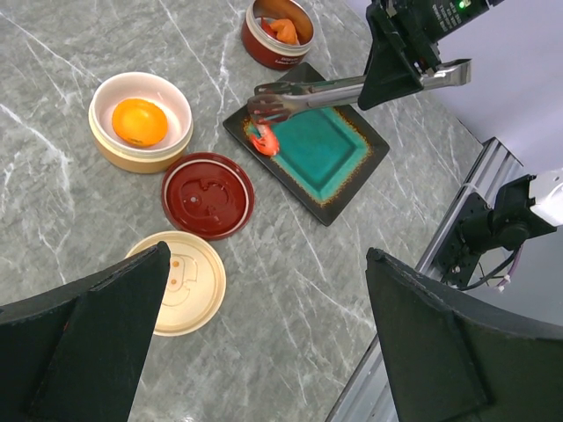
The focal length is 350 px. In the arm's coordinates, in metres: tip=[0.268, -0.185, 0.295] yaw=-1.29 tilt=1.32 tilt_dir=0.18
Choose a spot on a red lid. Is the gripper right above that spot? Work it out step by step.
Red lid: at (208, 192)
Going straight down, the gripper lands at: (185, 320)
Gap right in the picture ≈ 0.010 m
Gap up in the picture ≈ 0.161 m
Picture right, in the arm's axes = (cos(yaw), sin(yaw)) = (cos(-1.29), sin(-1.29)) = (0.277, -0.961)
Picture up, in the arm's axes = (-sin(yaw), cos(yaw)) = (0.961, 0.277)
Move = gap right × picture right + gap up × picture up = 0.010 × (0.277, -0.961) + 0.161 × (0.961, 0.277) = (0.157, 0.035) m
Target = tip + move = (0.268, -0.185) + (0.157, 0.035) = (0.425, -0.150) m
Distance to move = √(0.157² + 0.035²) = 0.161 m
Lined up (within 0.02 m)? 0.161 ≥ 0.02, so no
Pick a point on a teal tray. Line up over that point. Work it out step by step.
Teal tray: at (331, 149)
Going straight down, the gripper lands at: (185, 320)
Gap right in the picture ≈ 0.194 m
Gap up in the picture ≈ 0.271 m
Picture right, in the arm's axes = (cos(yaw), sin(yaw)) = (cos(-1.29), sin(-1.29)) = (0.277, -0.961)
Picture up, in the arm's axes = (-sin(yaw), cos(yaw)) = (0.961, 0.277)
Move = gap right × picture right + gap up × picture up = 0.194 × (0.277, -0.961) + 0.271 × (0.961, 0.277) = (0.314, -0.111) m
Target = tip + move = (0.268, -0.185) + (0.314, -0.111) = (0.582, -0.296) m
Distance to move = √(0.314² + (-0.111)²) = 0.333 m
Lined up to begin with (within 0.02 m)? 0.333 ≥ 0.02, so no
